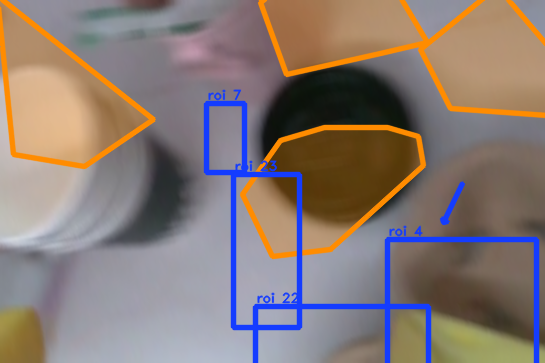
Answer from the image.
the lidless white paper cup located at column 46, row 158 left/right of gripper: left
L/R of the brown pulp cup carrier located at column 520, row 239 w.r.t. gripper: right
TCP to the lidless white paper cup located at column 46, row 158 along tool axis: 0.175m
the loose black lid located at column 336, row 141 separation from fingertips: 0.241m
